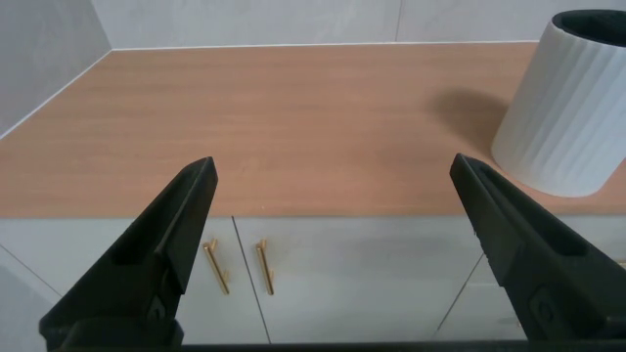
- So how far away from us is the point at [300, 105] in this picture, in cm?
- 60.7 cm, roughly.
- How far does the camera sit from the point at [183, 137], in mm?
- Approximately 537 mm.
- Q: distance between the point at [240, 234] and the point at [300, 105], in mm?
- That's roughly 286 mm.
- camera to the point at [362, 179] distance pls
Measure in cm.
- That's 45.1 cm.
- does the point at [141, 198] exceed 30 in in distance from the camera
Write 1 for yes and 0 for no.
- 0
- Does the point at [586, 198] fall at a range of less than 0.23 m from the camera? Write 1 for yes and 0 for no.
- 0
